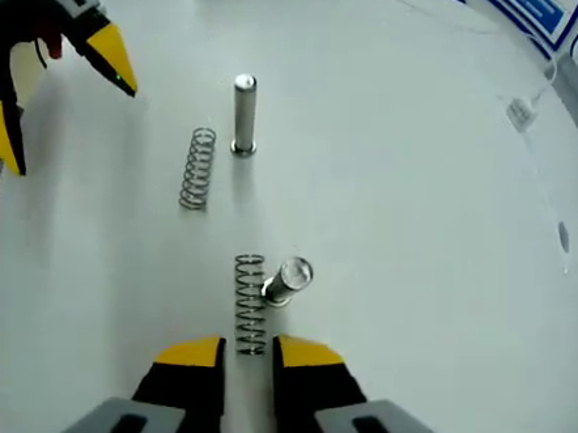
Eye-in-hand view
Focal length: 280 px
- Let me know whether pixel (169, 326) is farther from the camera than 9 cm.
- yes
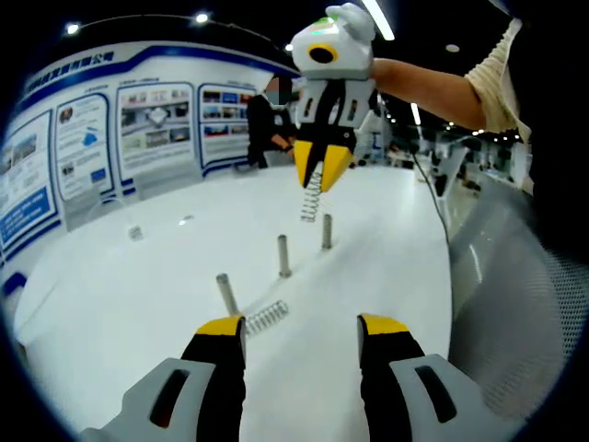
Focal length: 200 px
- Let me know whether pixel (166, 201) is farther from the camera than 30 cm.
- yes
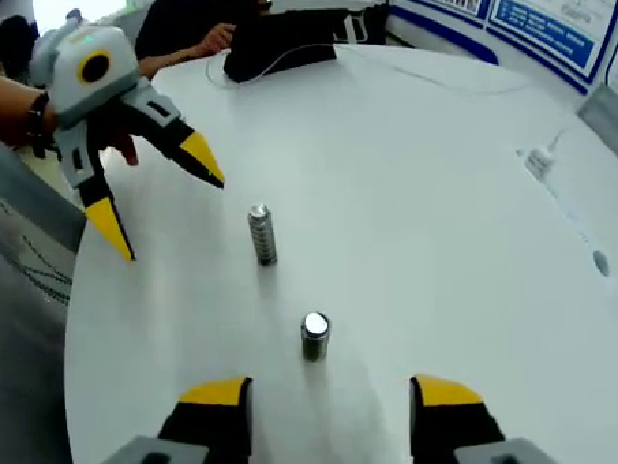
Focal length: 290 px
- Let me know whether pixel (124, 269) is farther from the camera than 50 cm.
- no
